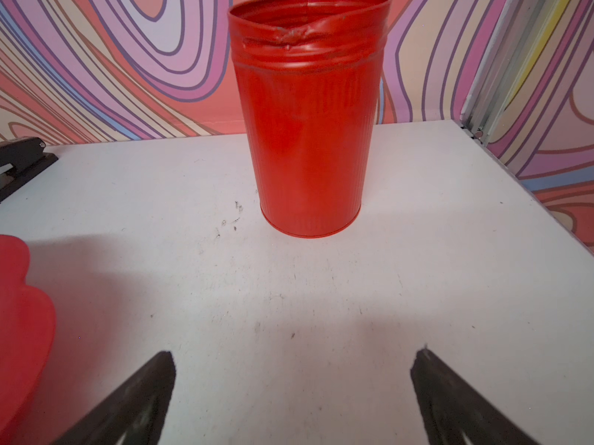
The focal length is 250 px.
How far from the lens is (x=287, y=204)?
209 mm

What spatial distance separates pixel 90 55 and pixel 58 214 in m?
0.220

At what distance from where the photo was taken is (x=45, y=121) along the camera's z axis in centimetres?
39.1

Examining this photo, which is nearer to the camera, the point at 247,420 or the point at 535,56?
the point at 247,420

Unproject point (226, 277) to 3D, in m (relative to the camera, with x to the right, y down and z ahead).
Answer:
(-0.058, 0.043, 0.207)

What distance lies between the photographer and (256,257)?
219mm

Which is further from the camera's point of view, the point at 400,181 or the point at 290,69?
the point at 400,181

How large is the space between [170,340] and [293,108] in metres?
0.168

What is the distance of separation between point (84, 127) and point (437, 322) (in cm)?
53.6

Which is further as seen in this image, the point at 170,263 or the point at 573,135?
the point at 573,135

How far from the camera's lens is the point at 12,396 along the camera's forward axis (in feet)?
0.362

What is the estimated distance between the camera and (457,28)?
0.328 m

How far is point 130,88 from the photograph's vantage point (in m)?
0.365

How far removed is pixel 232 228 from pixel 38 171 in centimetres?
29.7

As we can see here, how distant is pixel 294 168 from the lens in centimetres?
18.1

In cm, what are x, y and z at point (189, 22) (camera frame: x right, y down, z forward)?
(-13.8, -24.2, 32.0)

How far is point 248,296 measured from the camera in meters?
0.194

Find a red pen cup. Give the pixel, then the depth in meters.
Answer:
(309, 134), 0.162 meters
